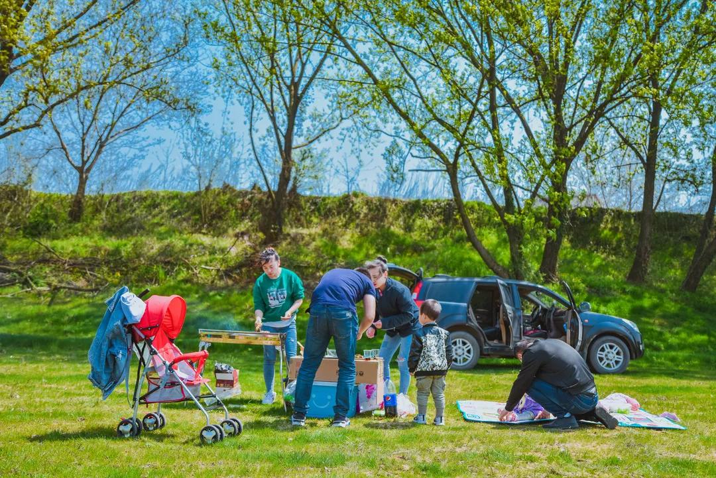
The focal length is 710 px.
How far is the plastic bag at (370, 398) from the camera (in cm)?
775.0
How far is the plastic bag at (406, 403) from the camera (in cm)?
777.3
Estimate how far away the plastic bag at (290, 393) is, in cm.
777.0
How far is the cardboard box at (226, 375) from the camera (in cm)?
789.8
